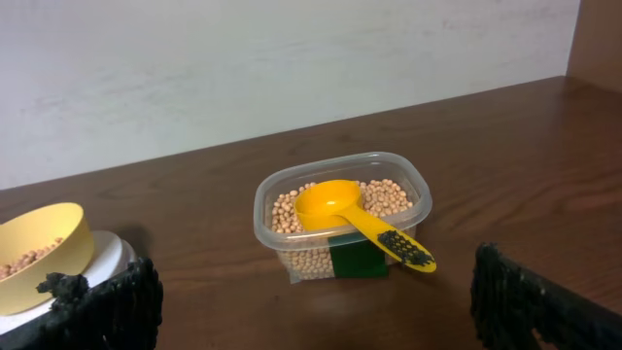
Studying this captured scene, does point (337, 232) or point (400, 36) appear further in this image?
point (400, 36)

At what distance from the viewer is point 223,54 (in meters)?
0.54

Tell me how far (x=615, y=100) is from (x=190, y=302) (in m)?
0.69

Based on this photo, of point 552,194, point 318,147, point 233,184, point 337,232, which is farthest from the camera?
point 318,147

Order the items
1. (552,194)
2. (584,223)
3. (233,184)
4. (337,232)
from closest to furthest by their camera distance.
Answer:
(337,232)
(584,223)
(552,194)
(233,184)

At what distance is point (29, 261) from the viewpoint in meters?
0.32

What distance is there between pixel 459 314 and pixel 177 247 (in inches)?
12.32

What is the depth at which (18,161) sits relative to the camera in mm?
588

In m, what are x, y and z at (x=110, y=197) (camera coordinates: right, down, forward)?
(-0.333, 0.041, 0.527)

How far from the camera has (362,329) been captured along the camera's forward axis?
0.26 meters

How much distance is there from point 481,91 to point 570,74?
187 mm

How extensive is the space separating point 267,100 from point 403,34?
27.4cm

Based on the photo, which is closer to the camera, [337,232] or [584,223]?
[337,232]

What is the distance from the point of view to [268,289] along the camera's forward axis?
307 millimetres

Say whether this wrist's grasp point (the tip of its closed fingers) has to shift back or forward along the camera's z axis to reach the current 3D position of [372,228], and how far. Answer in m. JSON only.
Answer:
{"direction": "forward", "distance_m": 0.143}

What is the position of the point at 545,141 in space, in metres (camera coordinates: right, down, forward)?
(0.333, -0.045, 0.438)

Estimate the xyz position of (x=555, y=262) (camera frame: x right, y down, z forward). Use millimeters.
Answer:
(216, 78, 273)

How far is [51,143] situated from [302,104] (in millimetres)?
473

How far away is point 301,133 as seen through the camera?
60.7cm

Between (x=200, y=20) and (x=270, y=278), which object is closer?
(x=270, y=278)

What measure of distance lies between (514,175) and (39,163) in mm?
795

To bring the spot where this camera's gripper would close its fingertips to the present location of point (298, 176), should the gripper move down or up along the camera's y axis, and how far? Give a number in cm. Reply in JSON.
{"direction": "up", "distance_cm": 3.1}

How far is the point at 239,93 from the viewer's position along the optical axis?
57.8cm

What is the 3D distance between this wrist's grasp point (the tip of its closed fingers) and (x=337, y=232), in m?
0.16

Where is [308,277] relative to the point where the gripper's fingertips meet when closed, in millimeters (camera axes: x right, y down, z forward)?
(1, 64, 205)

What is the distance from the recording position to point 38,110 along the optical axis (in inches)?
21.49

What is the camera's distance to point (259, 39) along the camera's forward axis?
536 mm
